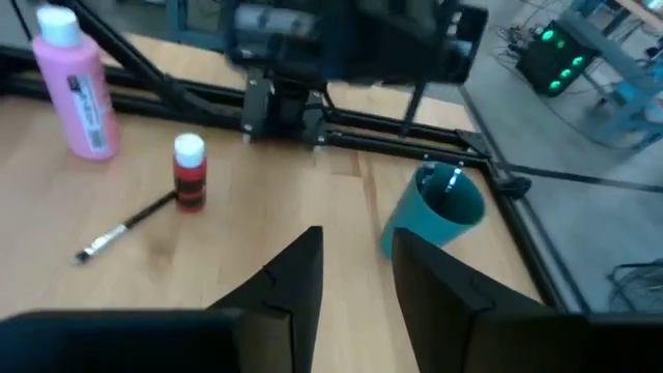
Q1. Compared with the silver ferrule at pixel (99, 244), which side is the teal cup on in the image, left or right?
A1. Right

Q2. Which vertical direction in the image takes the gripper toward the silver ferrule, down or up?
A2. Down

